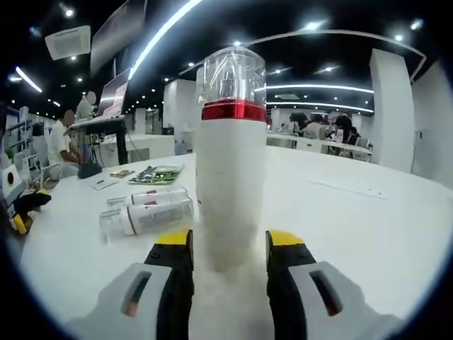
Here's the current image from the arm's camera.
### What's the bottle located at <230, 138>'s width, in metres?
Around 0.047 metres

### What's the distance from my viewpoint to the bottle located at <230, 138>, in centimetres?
Around 8.8 centimetres

